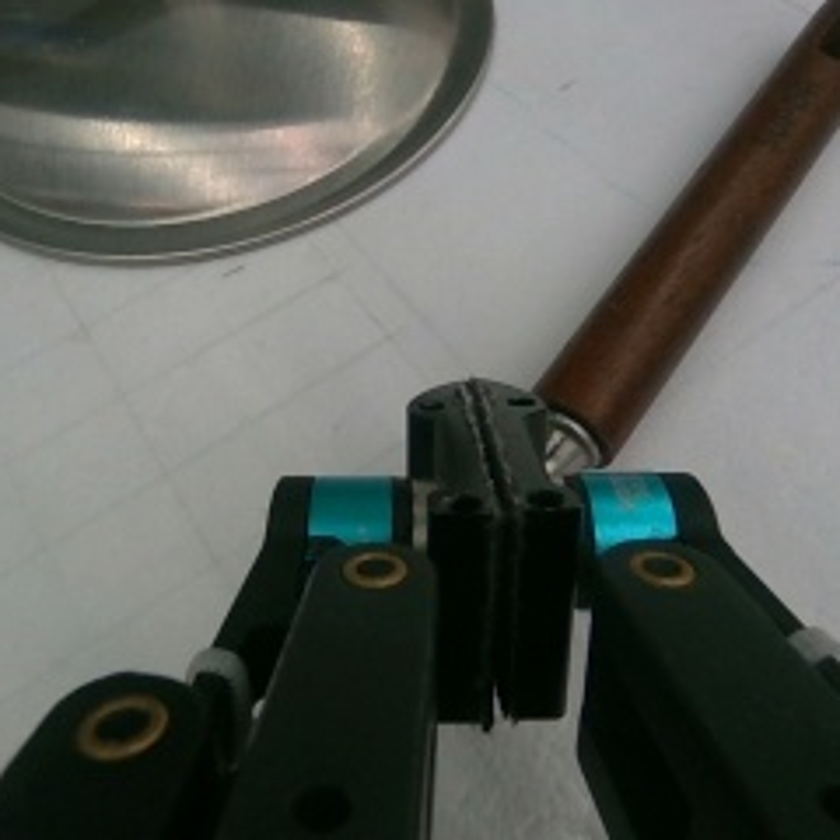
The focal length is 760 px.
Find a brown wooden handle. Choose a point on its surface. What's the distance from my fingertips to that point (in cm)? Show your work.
Where the fingertips would meet: at (451, 463), depth ~ 11.2 cm
Brown wooden handle: at (600, 383), depth ~ 12.5 cm
Forward = object depth - fingertip depth = 12.5 - 11.2 = 1.3 cm
Right of the fingertips ~ 2.5 cm
Down from the fingertips ~ -1.2 cm
Total distance = sqrt(forward**2 + right**2 + down**2) = sqrt(1.3**2 + 2.5**2 + (-1.2)**2) = 3.1 cm
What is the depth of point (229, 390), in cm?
14.2
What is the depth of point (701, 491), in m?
0.081
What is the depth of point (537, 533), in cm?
7.2
